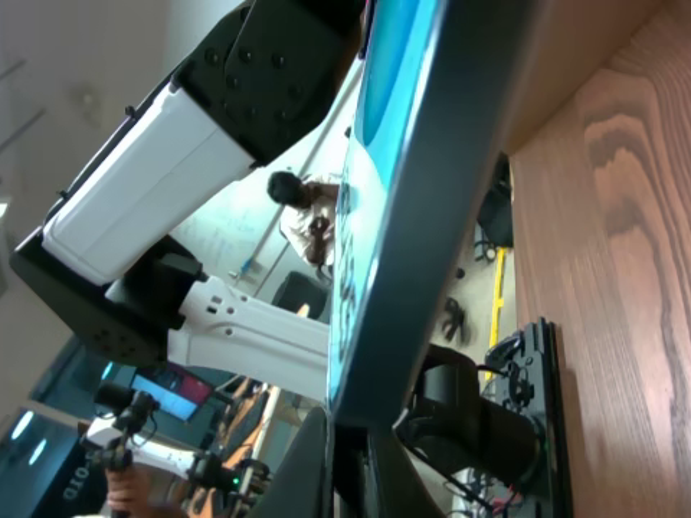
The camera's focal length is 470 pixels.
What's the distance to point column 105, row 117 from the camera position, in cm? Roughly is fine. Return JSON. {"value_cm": 318}
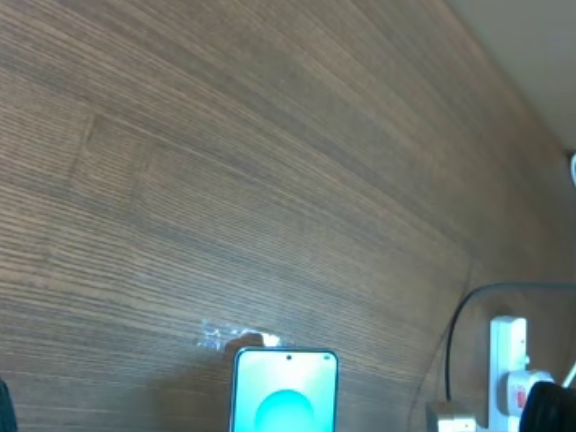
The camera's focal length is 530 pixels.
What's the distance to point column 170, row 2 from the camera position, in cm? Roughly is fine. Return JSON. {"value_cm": 31}
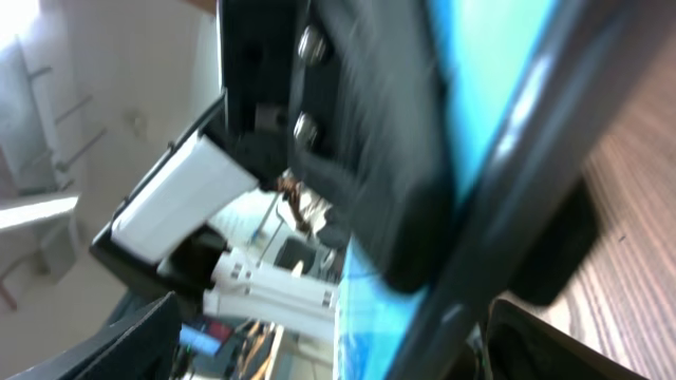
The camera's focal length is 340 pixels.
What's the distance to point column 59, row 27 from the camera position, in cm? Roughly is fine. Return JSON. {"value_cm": 284}
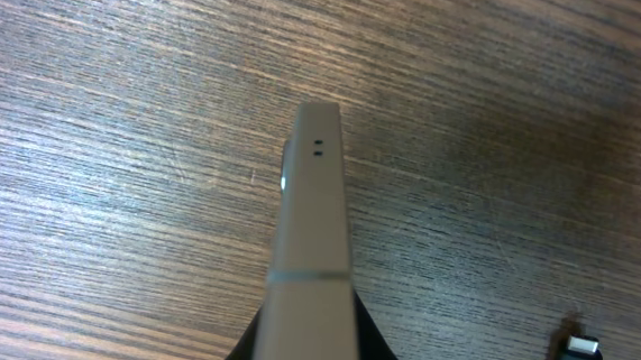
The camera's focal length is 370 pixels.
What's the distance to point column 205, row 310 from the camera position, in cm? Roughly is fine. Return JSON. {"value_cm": 12}
